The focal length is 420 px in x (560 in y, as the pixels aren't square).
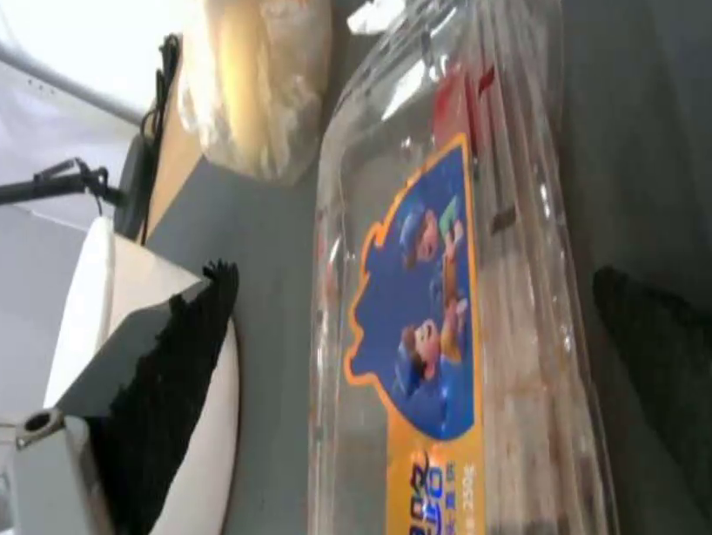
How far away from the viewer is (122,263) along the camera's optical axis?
0.860 feet

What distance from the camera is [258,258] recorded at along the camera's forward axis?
294 mm

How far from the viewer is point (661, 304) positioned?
0.293ft

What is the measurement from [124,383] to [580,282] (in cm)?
11.7

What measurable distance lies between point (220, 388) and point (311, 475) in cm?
10.3

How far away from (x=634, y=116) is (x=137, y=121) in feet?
3.138

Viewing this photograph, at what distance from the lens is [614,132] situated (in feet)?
0.395

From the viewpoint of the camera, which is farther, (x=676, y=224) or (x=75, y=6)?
(x=75, y=6)

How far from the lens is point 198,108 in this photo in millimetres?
247

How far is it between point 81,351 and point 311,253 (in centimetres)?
24.2

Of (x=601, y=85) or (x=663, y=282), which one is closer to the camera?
(x=663, y=282)

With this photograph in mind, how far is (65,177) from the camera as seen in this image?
27.65 inches

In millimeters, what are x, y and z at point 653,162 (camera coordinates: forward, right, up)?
(111, 81, 22)

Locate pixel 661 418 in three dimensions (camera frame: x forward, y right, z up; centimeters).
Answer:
(8.9, 6.7, -2.5)

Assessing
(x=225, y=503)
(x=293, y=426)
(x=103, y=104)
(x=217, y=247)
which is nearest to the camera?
(x=293, y=426)

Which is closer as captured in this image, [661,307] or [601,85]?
[661,307]

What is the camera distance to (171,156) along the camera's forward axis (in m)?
0.599

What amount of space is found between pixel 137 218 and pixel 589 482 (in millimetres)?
709

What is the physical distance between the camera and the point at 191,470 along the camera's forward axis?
0.245 meters

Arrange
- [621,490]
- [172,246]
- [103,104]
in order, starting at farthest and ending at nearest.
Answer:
1. [103,104]
2. [172,246]
3. [621,490]

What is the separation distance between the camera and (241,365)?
28.9 centimetres

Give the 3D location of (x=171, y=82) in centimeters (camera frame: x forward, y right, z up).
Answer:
(70.9, -30.0, 22.7)
